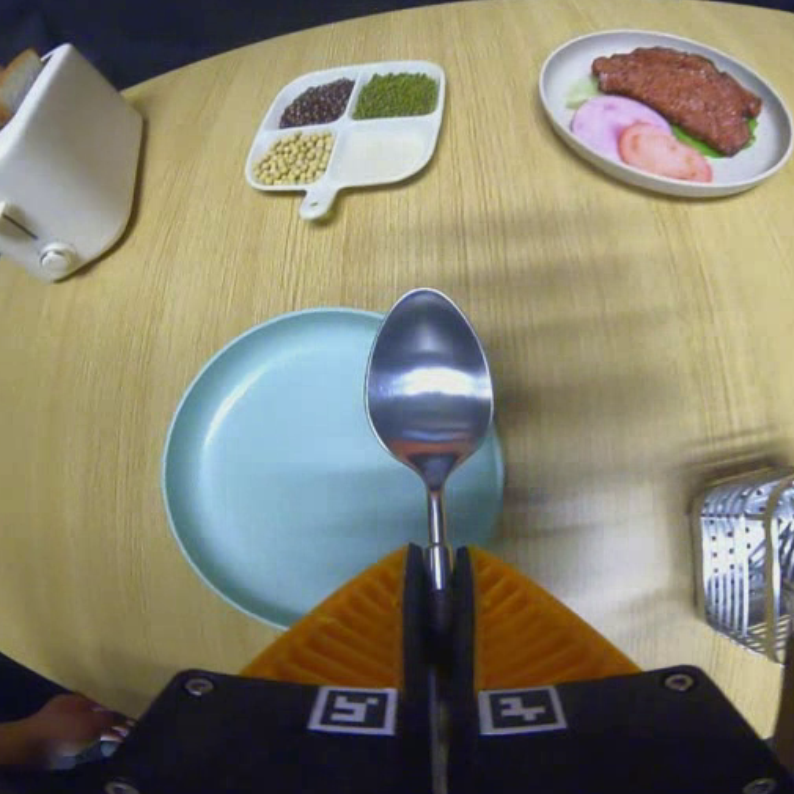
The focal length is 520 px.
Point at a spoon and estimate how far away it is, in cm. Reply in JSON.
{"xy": [423, 373], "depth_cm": 15.8}
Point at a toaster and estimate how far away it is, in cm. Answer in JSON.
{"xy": [40, 187], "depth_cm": 29.3}
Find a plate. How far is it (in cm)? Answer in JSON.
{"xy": [760, 161], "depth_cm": 29.8}
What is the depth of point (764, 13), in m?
0.388
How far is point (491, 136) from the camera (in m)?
0.366
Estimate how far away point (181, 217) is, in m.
0.397
